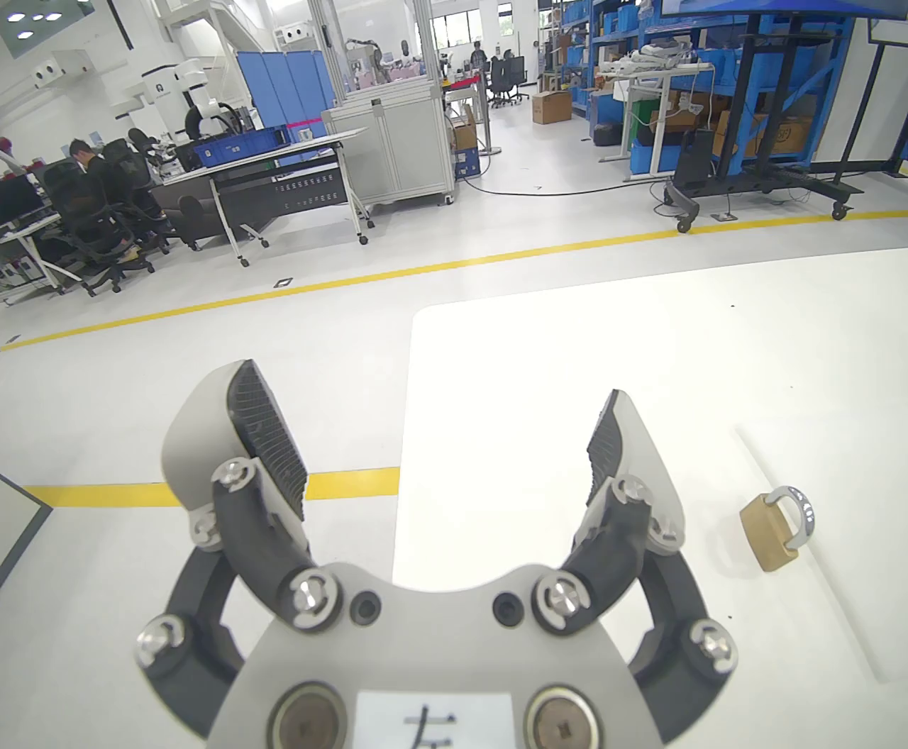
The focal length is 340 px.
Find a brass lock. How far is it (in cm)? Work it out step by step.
Position in the image: (765, 533)
Endpoints: (766, 494), (795, 558)
Span in the image = √((795 - 766)² + (558 - 494)²) = 70 px
True span ≈ 4.3 cm
Distance = focal length × true span / span in the image = 340 × 4.3 / 70 = 20.9 cm
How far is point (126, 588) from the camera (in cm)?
100.7
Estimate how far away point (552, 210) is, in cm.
243.9
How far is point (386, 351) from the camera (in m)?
1.615
